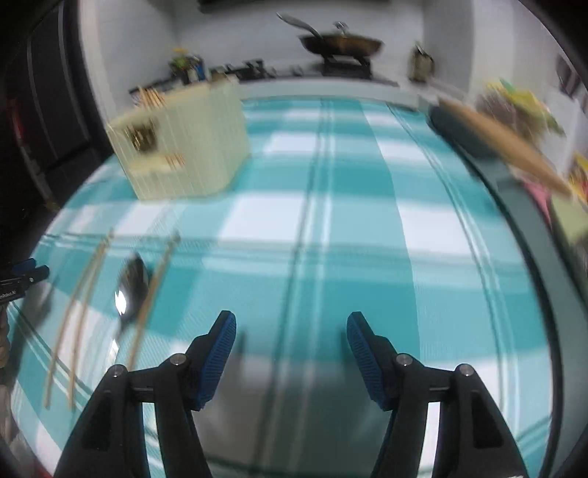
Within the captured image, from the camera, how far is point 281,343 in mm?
145

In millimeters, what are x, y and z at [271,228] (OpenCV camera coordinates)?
(-18, -25, 213)

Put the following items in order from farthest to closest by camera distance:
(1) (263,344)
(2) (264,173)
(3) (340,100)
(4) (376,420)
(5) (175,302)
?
(3) (340,100), (2) (264,173), (5) (175,302), (1) (263,344), (4) (376,420)

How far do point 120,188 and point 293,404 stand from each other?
1.380 feet

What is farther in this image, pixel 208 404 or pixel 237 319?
pixel 237 319

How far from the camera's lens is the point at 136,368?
131mm

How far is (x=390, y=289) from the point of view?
162 mm

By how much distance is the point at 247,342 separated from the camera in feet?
0.481

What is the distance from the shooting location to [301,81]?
0.480 meters

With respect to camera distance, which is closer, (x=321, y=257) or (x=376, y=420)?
(x=376, y=420)

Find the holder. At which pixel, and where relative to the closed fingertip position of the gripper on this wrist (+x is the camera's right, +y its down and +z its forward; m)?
(184, 143), offset (-0.107, -0.148, 0.060)

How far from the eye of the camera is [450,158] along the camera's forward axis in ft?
0.970

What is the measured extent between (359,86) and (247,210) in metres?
0.520

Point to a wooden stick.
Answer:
(507, 146)

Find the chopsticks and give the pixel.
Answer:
[83, 311]

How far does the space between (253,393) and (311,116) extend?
0.487 meters

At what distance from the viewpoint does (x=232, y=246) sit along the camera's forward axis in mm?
203

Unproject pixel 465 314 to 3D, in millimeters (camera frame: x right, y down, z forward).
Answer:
(142, 49, 138)

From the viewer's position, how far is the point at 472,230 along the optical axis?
19.2 cm
